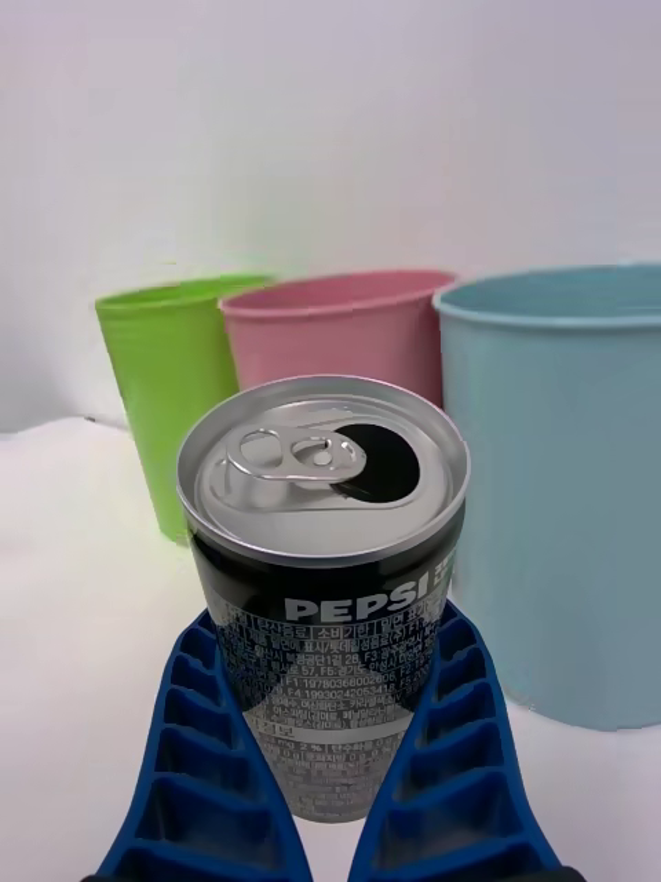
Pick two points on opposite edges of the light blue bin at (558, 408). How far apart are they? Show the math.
Real span: about 26.4 cm
Opposite edges: (548, 272), (548, 715)
Span in pixels = 715 - 272 = 443 px
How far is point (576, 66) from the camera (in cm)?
31.7
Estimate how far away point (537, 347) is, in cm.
22.2
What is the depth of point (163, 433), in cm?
45.4
